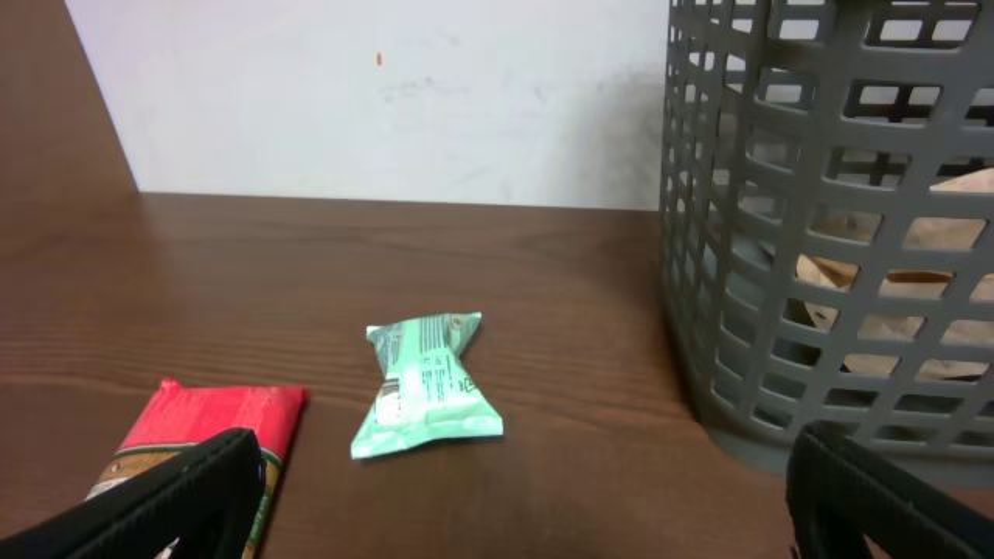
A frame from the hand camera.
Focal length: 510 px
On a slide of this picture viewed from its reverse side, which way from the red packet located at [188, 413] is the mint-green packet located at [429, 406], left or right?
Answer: Left.
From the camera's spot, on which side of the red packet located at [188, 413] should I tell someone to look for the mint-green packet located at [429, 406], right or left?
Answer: Right.
